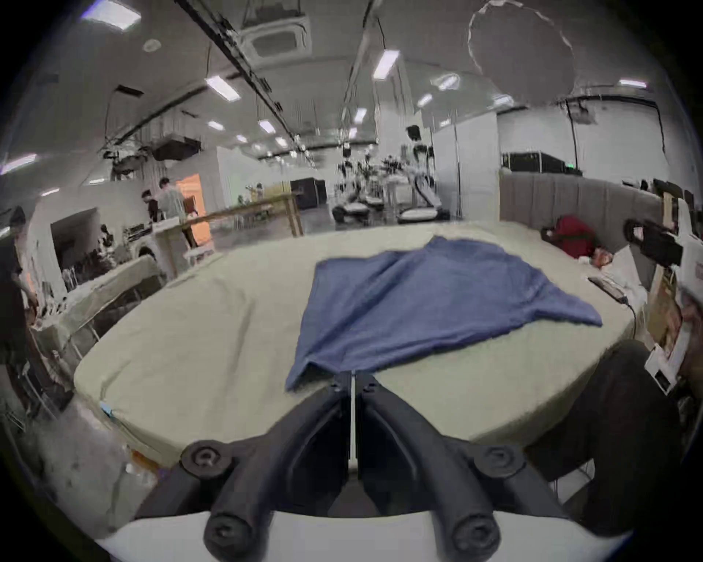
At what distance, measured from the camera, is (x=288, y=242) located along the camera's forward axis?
1.12 metres

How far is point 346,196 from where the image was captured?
12.783 ft

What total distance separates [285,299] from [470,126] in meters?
3.62

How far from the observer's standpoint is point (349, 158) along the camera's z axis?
354.7 centimetres

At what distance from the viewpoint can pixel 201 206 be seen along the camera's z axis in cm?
561.8

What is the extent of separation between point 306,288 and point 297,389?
32.3 cm

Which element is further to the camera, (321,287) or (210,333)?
(321,287)

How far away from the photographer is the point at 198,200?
5506 millimetres

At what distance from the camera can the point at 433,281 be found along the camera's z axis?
0.48 metres

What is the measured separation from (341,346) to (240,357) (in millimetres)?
181

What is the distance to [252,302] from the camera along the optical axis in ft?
1.63

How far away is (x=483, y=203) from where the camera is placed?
2.62 m

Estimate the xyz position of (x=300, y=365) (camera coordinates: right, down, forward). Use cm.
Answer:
(-7.3, 11.9, 27.4)

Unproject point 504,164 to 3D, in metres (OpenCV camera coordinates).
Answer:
(3.388, -2.619, 3.313)

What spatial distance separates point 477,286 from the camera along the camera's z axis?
1.439 ft

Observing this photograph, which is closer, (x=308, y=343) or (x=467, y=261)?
(x=308, y=343)

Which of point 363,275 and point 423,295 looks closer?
point 423,295

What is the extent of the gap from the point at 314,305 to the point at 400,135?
20.975 feet

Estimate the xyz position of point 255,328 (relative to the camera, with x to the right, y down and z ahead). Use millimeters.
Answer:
(-200, 96, 395)

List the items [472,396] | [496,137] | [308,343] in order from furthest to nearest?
1. [496,137]
2. [308,343]
3. [472,396]

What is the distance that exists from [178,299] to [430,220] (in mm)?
2693

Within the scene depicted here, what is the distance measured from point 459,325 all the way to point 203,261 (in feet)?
4.31

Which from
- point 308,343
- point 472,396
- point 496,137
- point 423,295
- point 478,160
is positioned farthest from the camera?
point 478,160
